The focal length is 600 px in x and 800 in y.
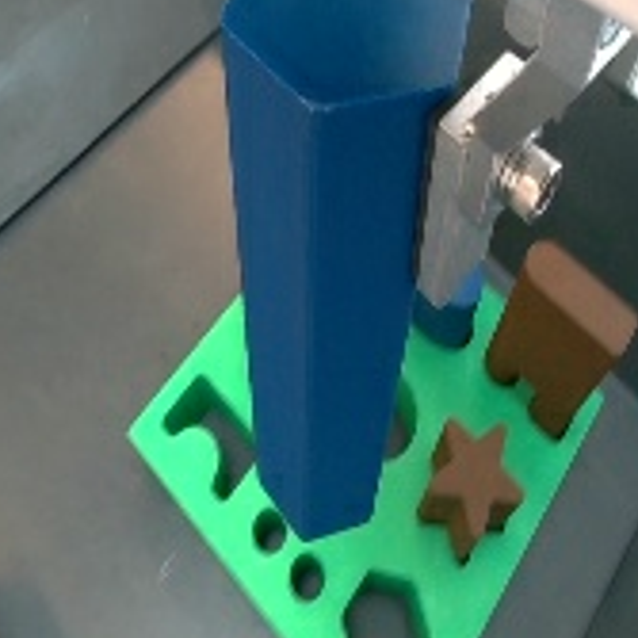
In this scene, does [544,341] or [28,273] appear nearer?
[544,341]

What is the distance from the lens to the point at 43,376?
0.466 metres

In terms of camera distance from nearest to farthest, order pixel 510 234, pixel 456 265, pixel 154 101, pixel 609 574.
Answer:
pixel 456 265
pixel 609 574
pixel 510 234
pixel 154 101

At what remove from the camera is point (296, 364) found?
156mm

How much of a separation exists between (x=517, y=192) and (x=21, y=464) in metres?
0.432

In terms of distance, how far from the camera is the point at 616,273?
0.428m

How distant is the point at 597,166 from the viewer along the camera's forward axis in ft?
1.324

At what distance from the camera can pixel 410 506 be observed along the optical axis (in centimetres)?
38.0

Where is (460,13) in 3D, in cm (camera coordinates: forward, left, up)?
(12.1, -2.9, 4.7)

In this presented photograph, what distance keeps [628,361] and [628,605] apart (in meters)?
0.136

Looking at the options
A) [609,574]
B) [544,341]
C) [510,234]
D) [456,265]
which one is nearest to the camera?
[456,265]

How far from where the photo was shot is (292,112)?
10.9cm

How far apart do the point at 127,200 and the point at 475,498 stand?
0.352 m

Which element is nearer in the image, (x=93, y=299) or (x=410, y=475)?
(x=410, y=475)

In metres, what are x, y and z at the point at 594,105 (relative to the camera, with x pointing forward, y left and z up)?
(0.385, -0.182, 0.107)

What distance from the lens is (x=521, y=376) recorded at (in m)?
0.410

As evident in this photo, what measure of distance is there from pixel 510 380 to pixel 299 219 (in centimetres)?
31.4

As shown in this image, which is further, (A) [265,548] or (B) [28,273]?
(B) [28,273]

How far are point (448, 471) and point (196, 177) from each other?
0.309m

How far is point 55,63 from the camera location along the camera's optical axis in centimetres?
51.6

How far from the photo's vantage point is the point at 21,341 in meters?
0.477

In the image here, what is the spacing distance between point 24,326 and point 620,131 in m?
0.455

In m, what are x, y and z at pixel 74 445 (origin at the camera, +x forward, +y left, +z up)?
(0.447, 0.181, -0.070)
